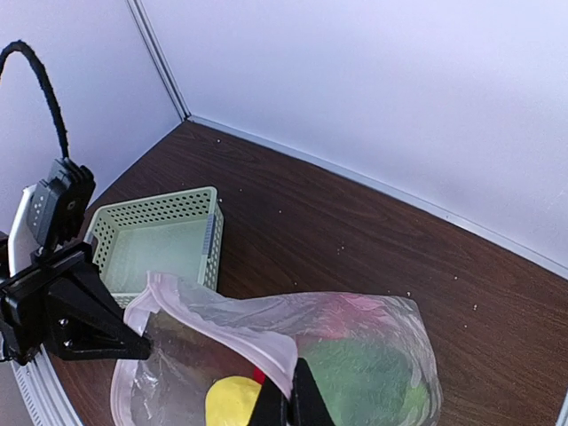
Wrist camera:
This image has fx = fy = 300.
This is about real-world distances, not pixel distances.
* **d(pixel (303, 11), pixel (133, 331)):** 486 millimetres.
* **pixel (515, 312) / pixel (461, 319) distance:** 100 millimetres.
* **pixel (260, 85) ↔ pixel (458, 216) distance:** 478 millimetres.
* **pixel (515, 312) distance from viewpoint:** 365 millimetres.
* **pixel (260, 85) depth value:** 606 millimetres.
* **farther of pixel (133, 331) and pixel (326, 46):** Pixel (326, 46).
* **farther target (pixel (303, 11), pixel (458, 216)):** Pixel (458, 216).
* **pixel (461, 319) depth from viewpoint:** 385 millimetres.
